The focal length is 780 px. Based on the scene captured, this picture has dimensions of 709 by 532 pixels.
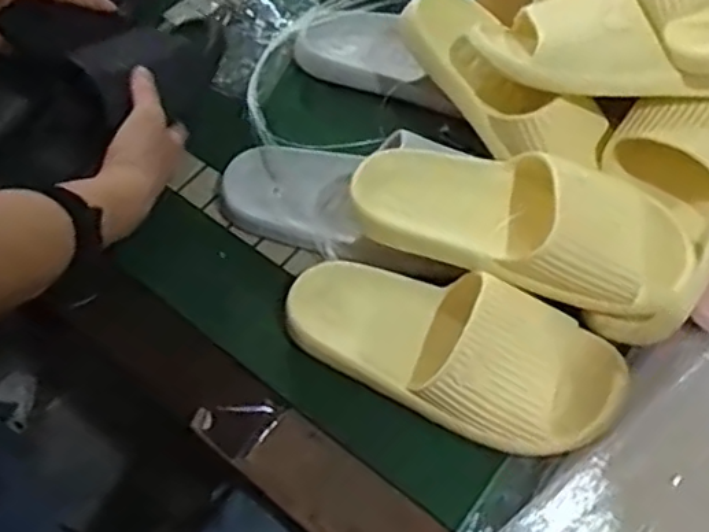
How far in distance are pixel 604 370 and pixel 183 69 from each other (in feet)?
1.30

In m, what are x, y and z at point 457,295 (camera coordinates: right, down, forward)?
(0.075, 0.022, 0.567)

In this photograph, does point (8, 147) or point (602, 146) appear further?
point (8, 147)

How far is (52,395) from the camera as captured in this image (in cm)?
117.8

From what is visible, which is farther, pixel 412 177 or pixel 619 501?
pixel 412 177

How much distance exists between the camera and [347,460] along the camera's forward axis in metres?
0.55

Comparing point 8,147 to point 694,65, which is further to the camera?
point 8,147

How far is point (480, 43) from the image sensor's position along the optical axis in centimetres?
61.3

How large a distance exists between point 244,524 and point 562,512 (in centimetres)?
23.5

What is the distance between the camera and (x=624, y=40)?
574 mm

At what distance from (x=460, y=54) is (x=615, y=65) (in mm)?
130

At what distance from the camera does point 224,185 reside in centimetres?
66.6

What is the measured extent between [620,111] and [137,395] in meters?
0.91

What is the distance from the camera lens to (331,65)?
2.377 ft

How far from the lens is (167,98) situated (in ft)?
1.98

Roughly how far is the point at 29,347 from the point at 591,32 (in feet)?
2.87

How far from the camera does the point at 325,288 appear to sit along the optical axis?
1.978 ft

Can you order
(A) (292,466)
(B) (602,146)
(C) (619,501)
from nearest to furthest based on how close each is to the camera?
(C) (619,501) < (A) (292,466) < (B) (602,146)

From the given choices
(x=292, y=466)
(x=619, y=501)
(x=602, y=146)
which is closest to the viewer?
(x=619, y=501)

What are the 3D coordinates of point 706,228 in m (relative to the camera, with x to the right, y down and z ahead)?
(0.258, -0.028, 0.567)

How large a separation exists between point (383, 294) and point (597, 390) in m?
0.17

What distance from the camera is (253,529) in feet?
1.92

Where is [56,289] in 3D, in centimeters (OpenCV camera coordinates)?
(-23.6, 1.9, 61.9)
